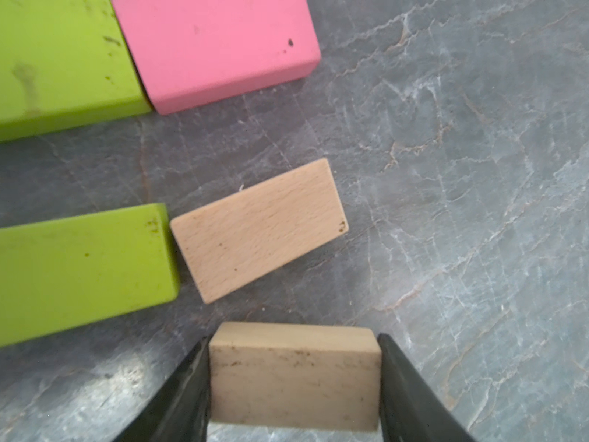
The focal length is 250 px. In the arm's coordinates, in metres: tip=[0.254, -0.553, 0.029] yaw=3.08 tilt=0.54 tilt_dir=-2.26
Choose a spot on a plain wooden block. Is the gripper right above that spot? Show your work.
Plain wooden block: at (249, 232)
Where the gripper would land: (293, 354)
Error right in the image ~ -0.017 m
Error up in the image ~ 0.044 m
Image right, in the arm's axes = (cos(yaw), sin(yaw)) = (cos(3.08), sin(3.08)) = (-0.998, 0.062)
Image up, in the arm's axes = (-sin(yaw), cos(yaw)) = (-0.062, -0.998)
Move = error right * image right + error up * image up = -0.017 * (-0.998, 0.062) + 0.044 * (-0.062, -0.998) = (0.014, -0.045) m
Target = tip + move = (0.254, -0.553) + (0.014, -0.045) = (0.268, -0.598) m
Distance to move = sqrt(0.014**2 + (-0.045)**2) = 0.047 m
Lined up (within 0.02 m)? 0.047 >= 0.02, so no
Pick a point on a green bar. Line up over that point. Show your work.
Green bar: at (28, 281)
Where the gripper would land: (293, 354)
Error right in the image ~ -0.078 m
Error up in the image ~ 0.034 m
Image right, in the arm's axes = (cos(yaw), sin(yaw)) = (cos(3.08), sin(3.08)) = (-0.998, 0.062)
Image up, in the arm's axes = (-sin(yaw), cos(yaw)) = (-0.062, -0.998)
Move = error right * image right + error up * image up = -0.078 * (-0.998, 0.062) + 0.034 * (-0.062, -0.998) = (0.076, -0.039) m
Target = tip + move = (0.254, -0.553) + (0.076, -0.039) = (0.330, -0.592) m
Distance to move = sqrt(0.076**2 + (-0.039)**2) = 0.085 m
Already lined up (within 0.02 m)? 0.085 >= 0.02, so no
